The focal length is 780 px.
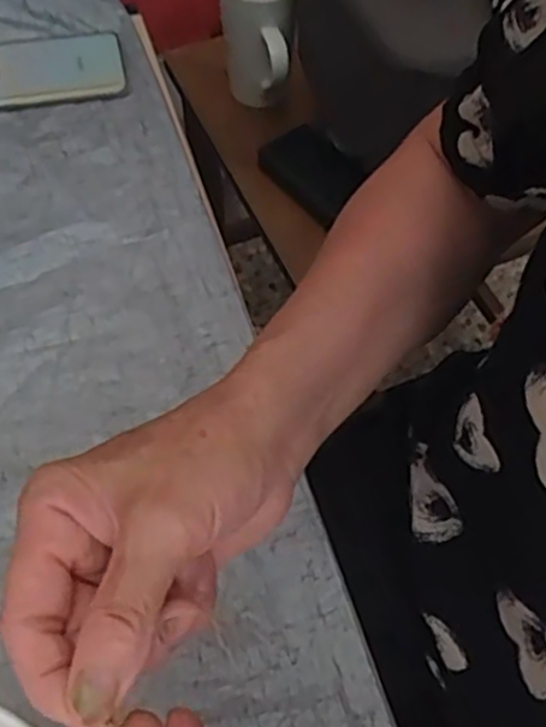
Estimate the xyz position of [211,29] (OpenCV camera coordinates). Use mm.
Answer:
(-108, -601, 1410)

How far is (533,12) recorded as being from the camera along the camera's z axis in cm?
33.0

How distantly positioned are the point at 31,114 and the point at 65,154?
0.05 metres

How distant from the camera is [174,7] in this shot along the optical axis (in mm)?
1328

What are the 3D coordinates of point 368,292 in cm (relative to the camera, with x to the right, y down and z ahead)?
(4.4, -3.2, 35.2)

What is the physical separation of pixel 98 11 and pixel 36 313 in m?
0.32

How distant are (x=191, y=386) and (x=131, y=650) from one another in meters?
0.26

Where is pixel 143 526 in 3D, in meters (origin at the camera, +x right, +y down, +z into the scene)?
(-0.041, 0.053, 0.255)

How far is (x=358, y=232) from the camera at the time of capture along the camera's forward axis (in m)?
0.38

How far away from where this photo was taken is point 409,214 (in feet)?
1.25

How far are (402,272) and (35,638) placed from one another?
0.727 ft

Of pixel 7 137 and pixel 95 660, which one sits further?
pixel 7 137

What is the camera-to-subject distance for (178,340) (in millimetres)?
516

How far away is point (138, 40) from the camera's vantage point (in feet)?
2.24

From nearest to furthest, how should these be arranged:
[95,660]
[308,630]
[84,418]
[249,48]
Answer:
[95,660], [308,630], [84,418], [249,48]

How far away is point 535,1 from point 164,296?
0.30m

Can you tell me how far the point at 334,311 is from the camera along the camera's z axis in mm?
339

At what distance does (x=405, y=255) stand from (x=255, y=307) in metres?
0.94

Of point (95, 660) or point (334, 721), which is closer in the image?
point (95, 660)

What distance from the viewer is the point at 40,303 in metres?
0.53

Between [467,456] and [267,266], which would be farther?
[267,266]

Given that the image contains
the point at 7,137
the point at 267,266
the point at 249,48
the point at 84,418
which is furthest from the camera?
the point at 267,266

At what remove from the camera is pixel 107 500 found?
274 millimetres
